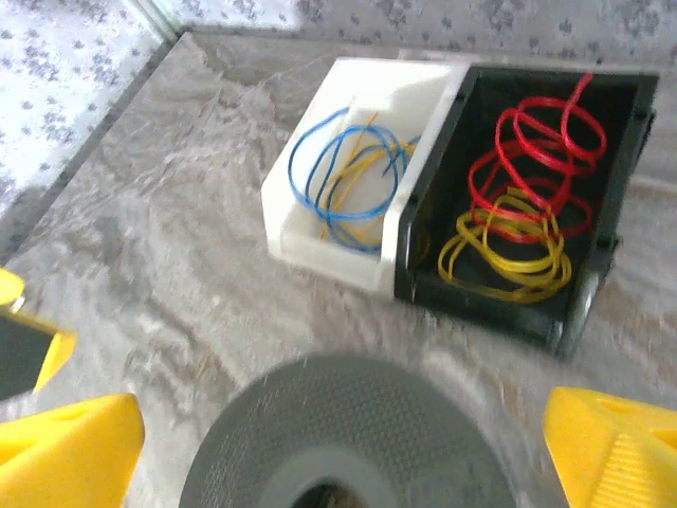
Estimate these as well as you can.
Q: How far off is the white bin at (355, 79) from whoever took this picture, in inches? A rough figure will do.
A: about 15 inches
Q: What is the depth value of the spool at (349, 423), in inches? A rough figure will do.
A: about 10 inches
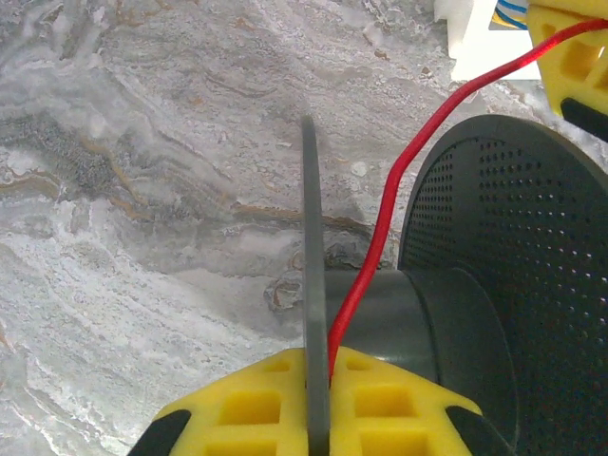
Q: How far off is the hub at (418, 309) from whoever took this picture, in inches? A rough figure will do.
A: about 5 inches
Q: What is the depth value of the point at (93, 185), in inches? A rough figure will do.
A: about 10 inches
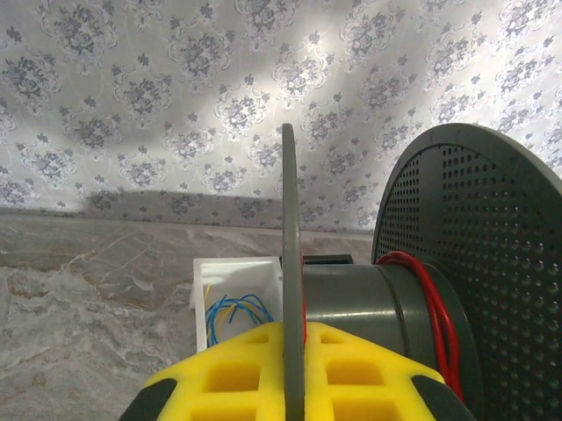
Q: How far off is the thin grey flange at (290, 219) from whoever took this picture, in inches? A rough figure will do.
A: about 3 inches
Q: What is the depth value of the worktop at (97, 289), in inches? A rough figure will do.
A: about 19 inches
